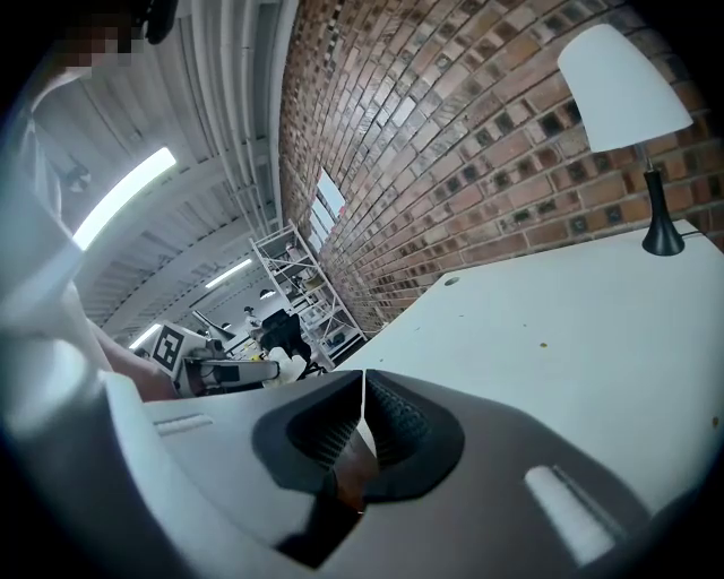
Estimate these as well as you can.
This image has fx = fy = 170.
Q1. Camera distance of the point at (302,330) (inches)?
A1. 84.2 in

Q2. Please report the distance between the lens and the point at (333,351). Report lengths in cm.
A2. 225.3 cm

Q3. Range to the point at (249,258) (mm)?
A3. 3726 mm

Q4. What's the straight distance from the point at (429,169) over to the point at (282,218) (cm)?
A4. 297.9 cm

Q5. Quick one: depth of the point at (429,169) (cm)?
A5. 49.5 cm

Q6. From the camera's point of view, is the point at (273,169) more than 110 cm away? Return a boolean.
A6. true

